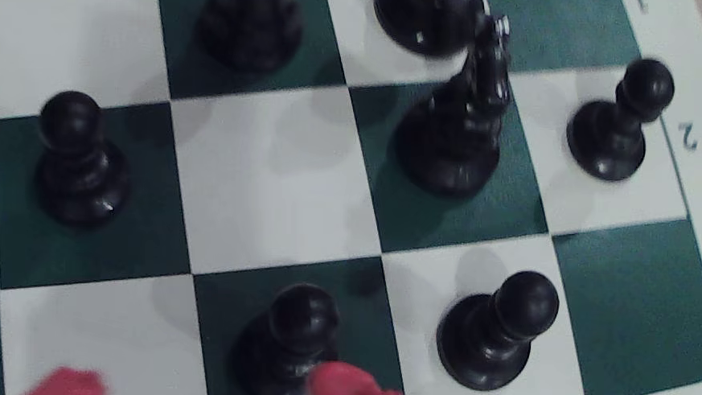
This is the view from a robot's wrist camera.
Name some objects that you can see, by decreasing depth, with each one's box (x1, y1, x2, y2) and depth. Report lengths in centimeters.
- black chess pawn: [567, 58, 675, 181]; 19.6 cm
- black chess pawn: [394, 17, 512, 197]; 18.9 cm
- black chess pawn: [35, 91, 130, 227]; 18.5 cm
- black chess pawn: [436, 271, 560, 391]; 17.6 cm

